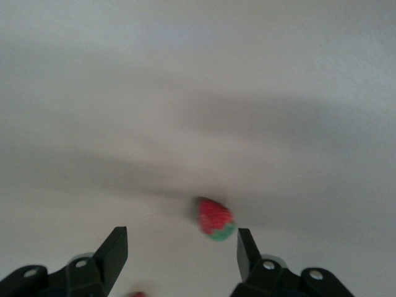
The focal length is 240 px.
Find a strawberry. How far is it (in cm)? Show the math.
Pixel: (216, 220)
Endpoints: (198, 210), (231, 231)
Apparent size = sqrt((231 - 198)^2 + (231 - 210)^2) = 39 px
Real size: about 3.6 cm
Distance = focal length * real size / apparent size = 240 * 3.6 / 39 = 22.2 cm
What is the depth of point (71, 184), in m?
0.229
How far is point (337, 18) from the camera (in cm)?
18.1
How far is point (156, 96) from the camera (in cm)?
20.1
